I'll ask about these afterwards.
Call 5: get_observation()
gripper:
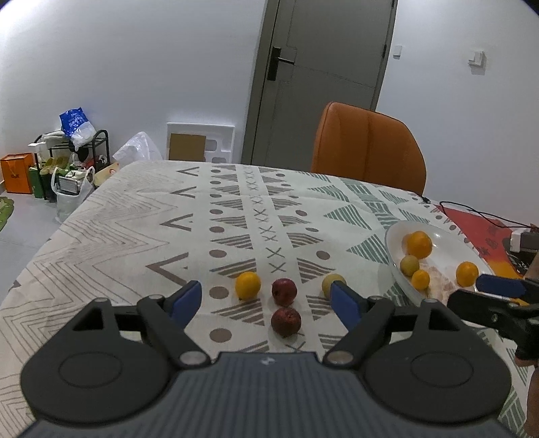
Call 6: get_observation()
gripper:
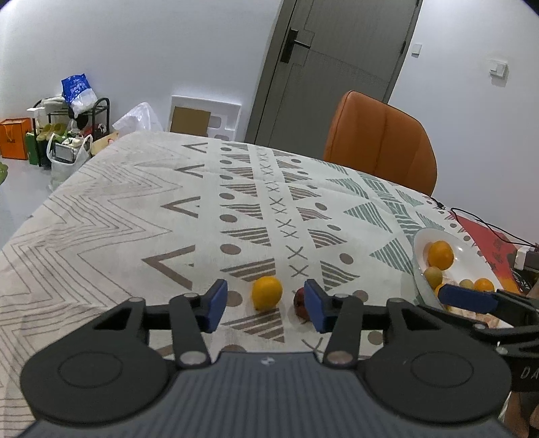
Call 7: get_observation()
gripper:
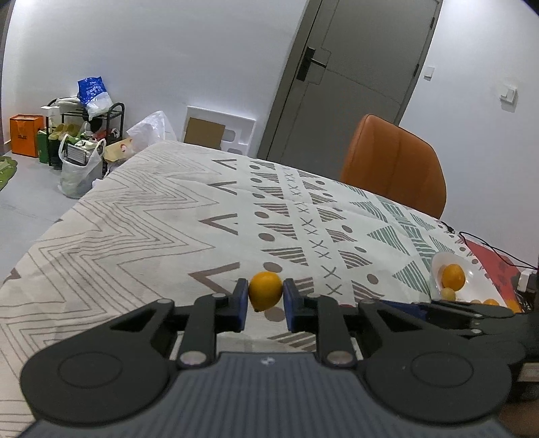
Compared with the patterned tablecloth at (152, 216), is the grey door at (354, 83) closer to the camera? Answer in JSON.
{"answer": false}
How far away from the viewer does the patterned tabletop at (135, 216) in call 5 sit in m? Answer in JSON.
{"answer_m": 0.3}
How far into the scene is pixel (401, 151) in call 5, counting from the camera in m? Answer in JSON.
{"answer_m": 0.8}
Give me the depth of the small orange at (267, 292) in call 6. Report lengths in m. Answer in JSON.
{"answer_m": 0.2}
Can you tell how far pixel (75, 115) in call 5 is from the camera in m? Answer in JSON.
{"answer_m": 1.2}
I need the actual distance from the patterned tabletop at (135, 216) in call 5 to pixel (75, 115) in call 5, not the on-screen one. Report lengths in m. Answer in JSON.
{"answer_m": 1.6}
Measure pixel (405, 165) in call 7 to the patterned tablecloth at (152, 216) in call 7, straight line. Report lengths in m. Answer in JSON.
{"answer_m": 0.8}
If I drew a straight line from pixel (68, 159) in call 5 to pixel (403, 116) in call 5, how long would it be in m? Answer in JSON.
{"answer_m": 2.3}
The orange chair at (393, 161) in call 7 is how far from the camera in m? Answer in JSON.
{"answer_m": 0.7}
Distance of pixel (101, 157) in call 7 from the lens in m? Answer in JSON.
{"answer_m": 1.2}
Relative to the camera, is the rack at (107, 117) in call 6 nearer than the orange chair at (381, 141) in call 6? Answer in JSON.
{"answer": false}
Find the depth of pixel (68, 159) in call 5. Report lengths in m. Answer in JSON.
{"answer_m": 1.4}
